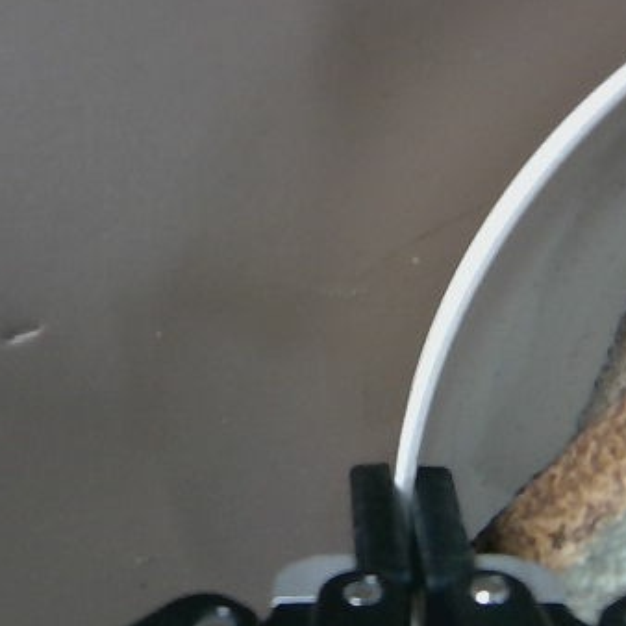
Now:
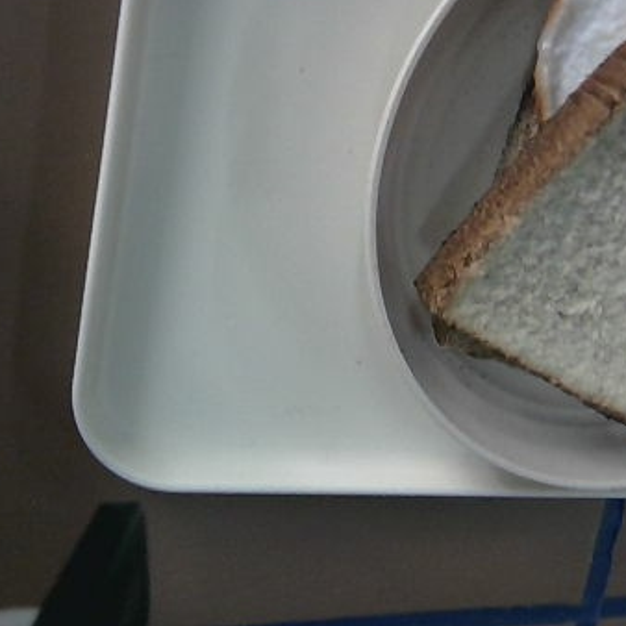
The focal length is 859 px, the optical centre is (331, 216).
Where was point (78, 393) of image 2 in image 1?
out of view
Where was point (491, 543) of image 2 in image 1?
out of view
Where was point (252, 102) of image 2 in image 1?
out of view
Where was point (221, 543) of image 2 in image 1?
out of view
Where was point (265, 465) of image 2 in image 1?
out of view
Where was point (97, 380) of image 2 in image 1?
out of view
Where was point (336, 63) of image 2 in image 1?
out of view
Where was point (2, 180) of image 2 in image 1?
out of view
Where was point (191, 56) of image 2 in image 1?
out of view
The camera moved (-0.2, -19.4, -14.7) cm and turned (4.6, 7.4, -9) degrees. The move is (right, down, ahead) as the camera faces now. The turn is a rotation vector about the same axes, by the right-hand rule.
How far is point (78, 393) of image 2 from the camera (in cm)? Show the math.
Same point in image 1: out of view, so can't triangulate
Depth ≈ 24.3 cm
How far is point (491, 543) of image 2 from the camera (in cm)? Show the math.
Same point in image 1: out of view, so can't triangulate
Depth ≈ 31.2 cm
